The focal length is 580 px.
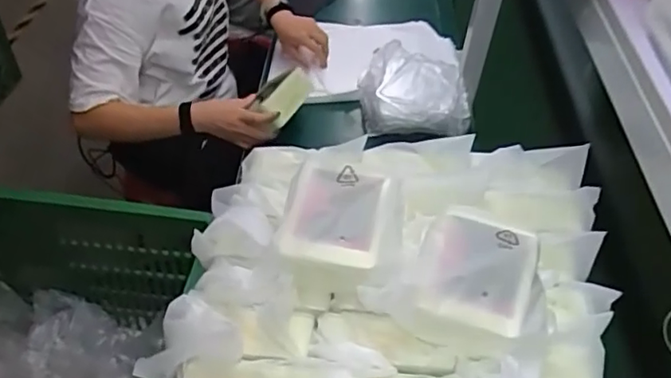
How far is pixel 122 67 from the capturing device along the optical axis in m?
1.020

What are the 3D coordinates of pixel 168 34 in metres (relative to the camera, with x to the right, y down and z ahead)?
(-0.314, -0.290, 1.091)

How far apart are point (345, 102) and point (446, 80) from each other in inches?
8.25

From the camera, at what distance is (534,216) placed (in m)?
0.714

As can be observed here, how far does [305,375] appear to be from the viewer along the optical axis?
562 millimetres

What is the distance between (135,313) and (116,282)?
3.32 inches

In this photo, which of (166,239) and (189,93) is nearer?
(166,239)

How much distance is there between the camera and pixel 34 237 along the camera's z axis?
0.931 meters

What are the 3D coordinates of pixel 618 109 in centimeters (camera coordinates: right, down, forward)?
(41.4, -11.6, 84.9)

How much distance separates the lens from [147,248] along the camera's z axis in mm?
933

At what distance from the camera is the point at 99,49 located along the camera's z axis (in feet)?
3.283

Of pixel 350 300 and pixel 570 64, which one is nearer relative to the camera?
pixel 350 300

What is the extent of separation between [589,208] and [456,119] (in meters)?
0.366

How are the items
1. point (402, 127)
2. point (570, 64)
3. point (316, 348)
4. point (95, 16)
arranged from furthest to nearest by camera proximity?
point (402, 127) → point (95, 16) → point (570, 64) → point (316, 348)

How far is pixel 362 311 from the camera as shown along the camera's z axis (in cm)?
61.2

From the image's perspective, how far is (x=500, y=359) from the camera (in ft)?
1.813

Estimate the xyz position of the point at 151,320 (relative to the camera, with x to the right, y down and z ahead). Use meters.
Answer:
(-0.335, 0.241, 1.060)

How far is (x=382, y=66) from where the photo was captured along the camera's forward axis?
41.90 inches

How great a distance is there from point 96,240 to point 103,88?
27.5 centimetres

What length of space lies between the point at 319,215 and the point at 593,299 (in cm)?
30.2

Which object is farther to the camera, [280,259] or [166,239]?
[166,239]

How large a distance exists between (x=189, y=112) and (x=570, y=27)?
65.5 cm

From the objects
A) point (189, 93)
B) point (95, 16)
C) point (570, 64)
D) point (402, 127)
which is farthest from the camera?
point (189, 93)
